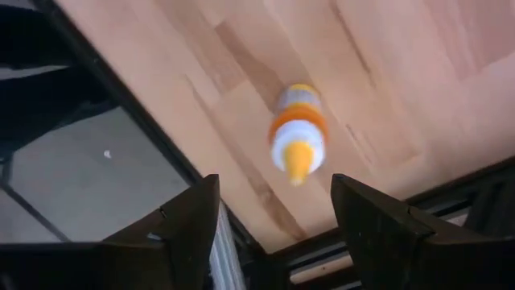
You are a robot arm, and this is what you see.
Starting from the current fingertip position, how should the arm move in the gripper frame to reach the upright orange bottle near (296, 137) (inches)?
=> right 0.4 inches, up 0.5 inches, forward 1.2 inches
